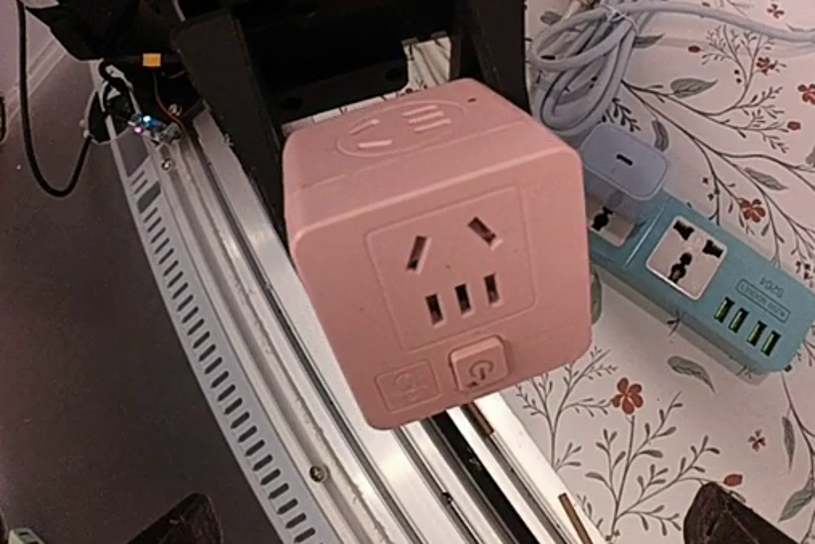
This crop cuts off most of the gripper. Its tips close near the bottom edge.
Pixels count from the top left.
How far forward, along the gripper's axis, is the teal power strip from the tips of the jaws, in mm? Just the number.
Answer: 177
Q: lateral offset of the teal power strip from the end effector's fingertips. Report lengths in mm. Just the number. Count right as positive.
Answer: 120
